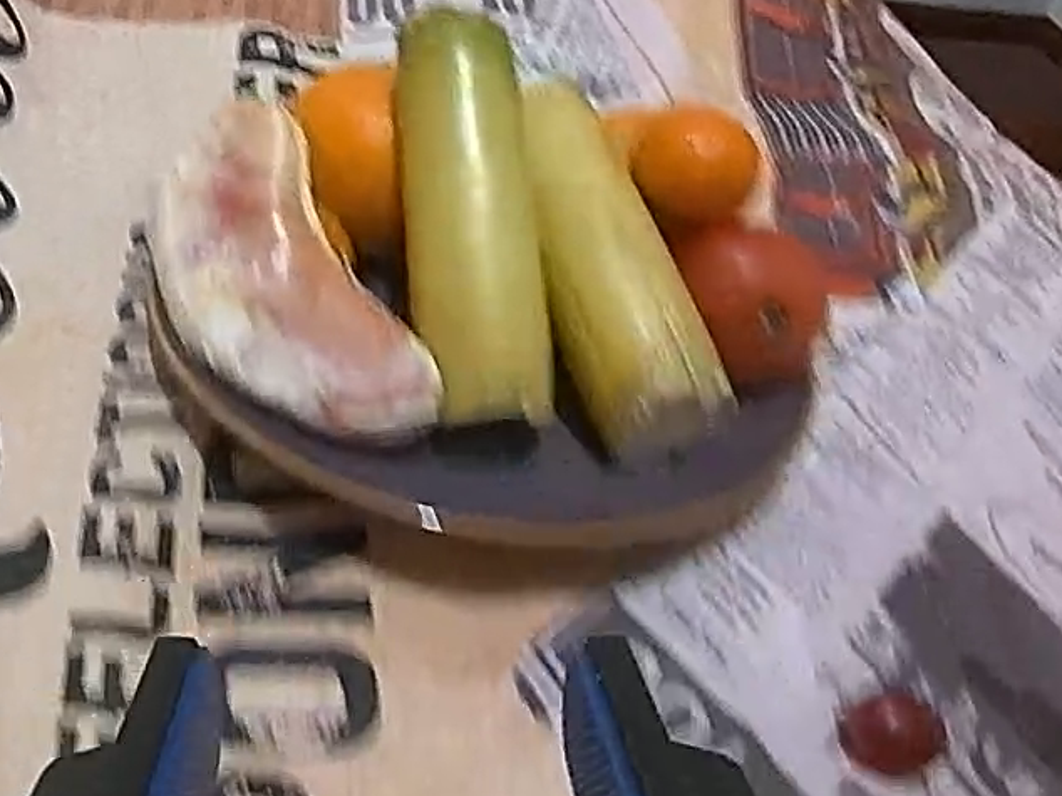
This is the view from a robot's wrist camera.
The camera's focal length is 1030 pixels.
<question>If the wrist turned the camera away from the peeled pomelo wedge, would it be turning right or left?</question>
<answer>right</answer>
<question>For a narrow frame that holds only half the photo, right or left, which half should go in so the peeled pomelo wedge is included?</question>
<answer>left</answer>
